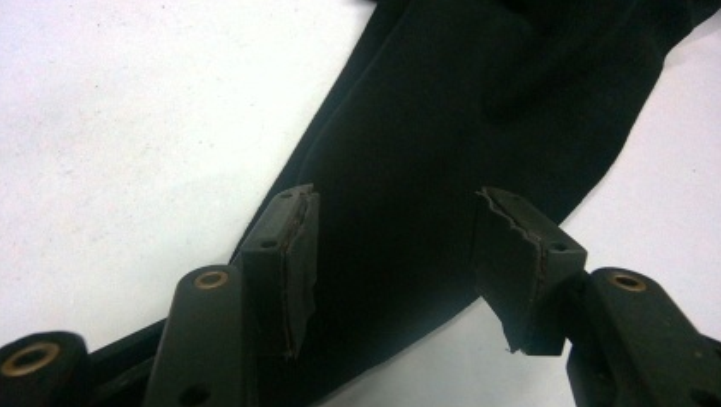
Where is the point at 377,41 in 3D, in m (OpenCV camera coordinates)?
(0.009, -0.083, 0.191)

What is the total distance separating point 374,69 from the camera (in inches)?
6.81

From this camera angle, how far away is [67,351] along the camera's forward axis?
0.179 feet

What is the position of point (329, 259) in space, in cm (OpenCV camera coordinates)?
(-1.0, 1.7, 11.6)

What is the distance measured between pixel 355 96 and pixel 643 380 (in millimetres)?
142

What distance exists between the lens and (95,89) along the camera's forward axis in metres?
0.17

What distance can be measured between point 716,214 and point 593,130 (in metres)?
0.06

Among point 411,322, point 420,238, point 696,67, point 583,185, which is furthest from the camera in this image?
point 696,67

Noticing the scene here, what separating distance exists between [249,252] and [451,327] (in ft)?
0.23

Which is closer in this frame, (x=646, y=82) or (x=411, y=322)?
(x=411, y=322)

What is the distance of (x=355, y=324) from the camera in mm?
103

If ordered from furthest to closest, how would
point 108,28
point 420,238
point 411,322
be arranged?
point 108,28
point 420,238
point 411,322

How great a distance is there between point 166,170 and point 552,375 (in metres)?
0.16

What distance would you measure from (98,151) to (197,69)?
0.195ft

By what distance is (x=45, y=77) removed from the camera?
0.550 ft

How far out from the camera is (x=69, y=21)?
19.0 centimetres

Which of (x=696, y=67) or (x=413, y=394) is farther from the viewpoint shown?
(x=696, y=67)

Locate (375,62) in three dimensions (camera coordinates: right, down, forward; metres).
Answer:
(0.007, -0.067, 0.176)

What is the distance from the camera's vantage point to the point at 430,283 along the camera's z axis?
0.373 feet

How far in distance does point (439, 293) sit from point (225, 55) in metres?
0.15

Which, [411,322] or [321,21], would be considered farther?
[321,21]

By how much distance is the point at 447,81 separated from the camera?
173mm

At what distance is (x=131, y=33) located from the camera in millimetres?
189
